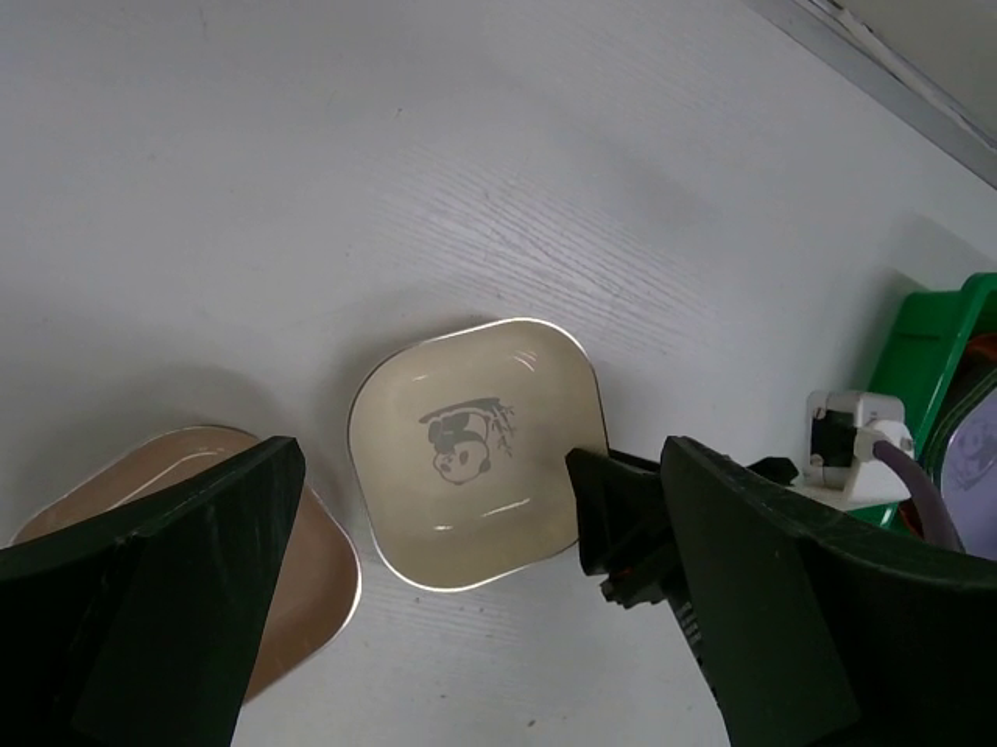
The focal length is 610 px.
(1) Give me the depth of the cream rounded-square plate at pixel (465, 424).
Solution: roughly 36.1 centimetres
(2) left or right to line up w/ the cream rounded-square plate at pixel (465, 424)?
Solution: left
